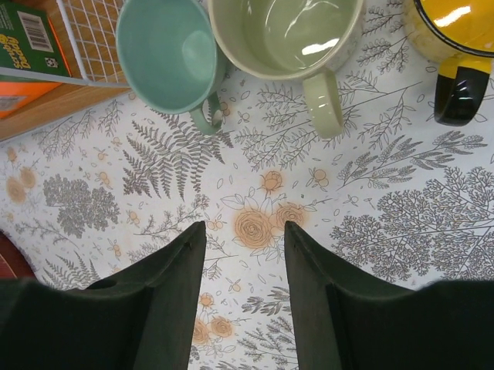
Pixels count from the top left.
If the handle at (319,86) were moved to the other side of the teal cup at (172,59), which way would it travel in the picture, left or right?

left

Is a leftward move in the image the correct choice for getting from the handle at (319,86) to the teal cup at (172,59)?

yes

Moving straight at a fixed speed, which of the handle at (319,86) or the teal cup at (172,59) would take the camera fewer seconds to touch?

the handle

